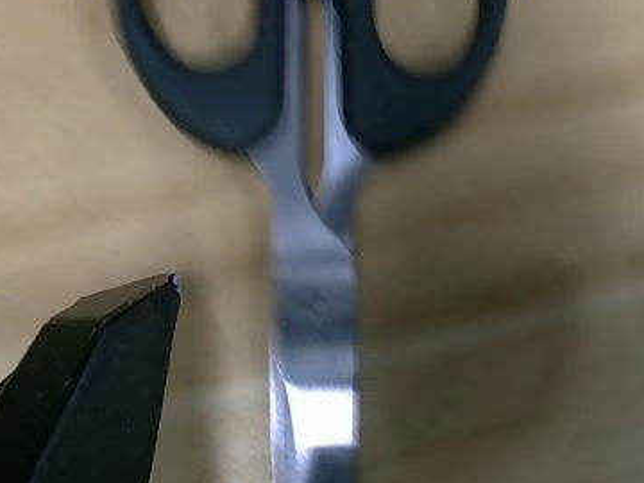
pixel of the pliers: pliers not found
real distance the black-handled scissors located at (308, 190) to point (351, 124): 0.5 inches
